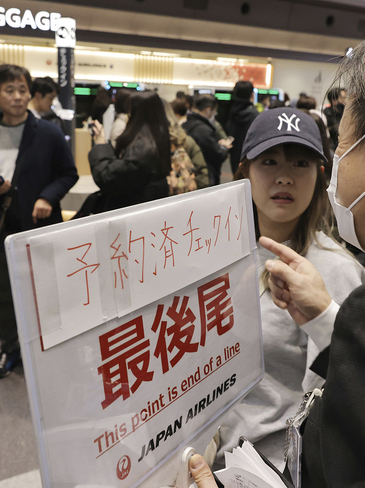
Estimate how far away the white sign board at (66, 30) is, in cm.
528.1
